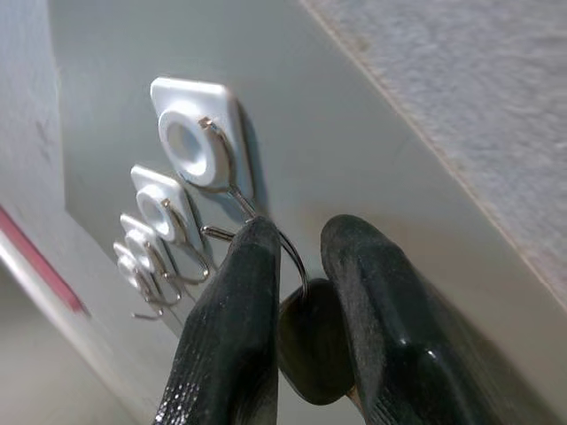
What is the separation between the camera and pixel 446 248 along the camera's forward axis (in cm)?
9.0

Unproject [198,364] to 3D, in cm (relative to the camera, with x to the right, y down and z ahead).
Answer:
(-1.4, 2.5, 5.6)

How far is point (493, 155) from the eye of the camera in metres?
0.075

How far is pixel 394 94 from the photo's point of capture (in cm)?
8.0

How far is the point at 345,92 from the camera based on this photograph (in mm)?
86

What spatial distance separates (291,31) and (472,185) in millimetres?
56

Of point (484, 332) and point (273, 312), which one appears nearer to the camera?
point (273, 312)

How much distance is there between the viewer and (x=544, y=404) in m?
0.095

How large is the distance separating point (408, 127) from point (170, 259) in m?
0.182

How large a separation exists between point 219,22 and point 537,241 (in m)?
0.096

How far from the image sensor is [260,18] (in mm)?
90

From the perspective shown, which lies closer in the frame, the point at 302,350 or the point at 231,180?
the point at 302,350

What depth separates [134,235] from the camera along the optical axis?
0.739 feet

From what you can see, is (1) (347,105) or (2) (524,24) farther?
(1) (347,105)

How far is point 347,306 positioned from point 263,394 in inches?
1.07

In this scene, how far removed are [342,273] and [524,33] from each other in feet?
0.187

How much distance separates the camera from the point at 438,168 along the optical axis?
0.082 metres

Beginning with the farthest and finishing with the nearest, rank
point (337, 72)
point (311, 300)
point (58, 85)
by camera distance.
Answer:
point (58, 85), point (311, 300), point (337, 72)

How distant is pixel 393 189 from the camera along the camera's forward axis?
0.091 meters

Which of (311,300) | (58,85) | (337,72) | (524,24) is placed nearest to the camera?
(524,24)

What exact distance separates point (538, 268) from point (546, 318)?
14 millimetres

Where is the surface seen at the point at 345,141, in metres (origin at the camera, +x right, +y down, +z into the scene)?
(0.016, -0.017, 0.092)

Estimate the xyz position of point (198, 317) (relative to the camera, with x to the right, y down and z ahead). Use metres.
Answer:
(-0.015, 0.019, 0.063)
